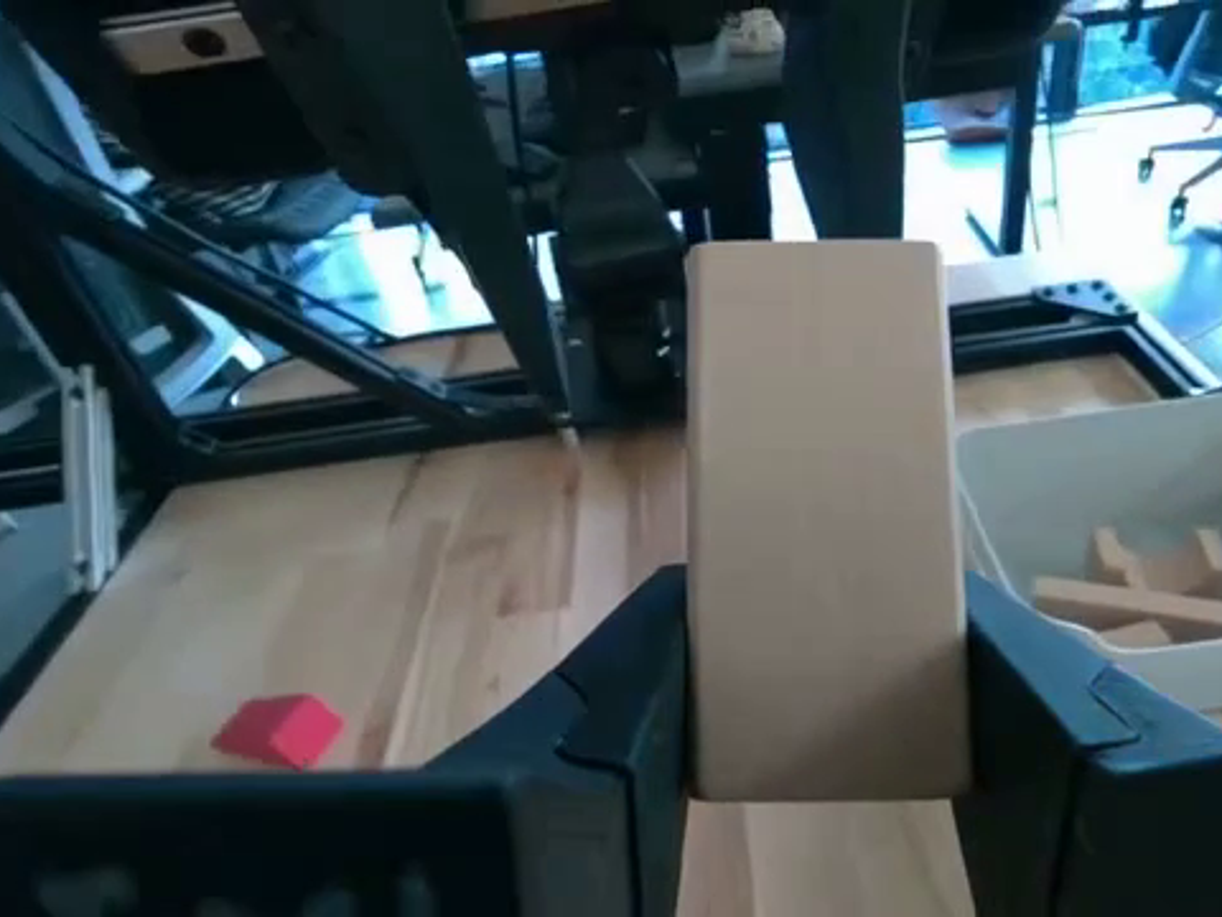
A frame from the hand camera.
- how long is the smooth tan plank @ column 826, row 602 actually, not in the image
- 0.060 m
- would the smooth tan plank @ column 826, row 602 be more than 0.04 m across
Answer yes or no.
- no
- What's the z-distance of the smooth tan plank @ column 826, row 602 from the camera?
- 0.086 m
